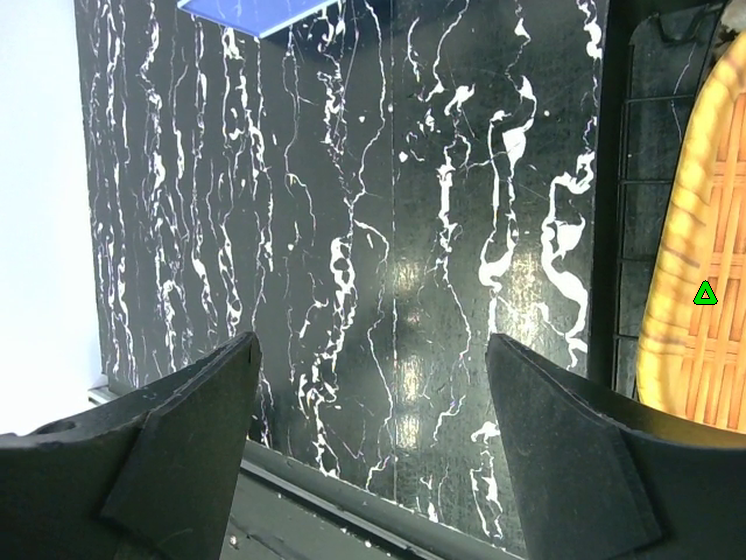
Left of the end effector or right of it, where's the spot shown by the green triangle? right
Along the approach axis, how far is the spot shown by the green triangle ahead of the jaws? 0.022 m
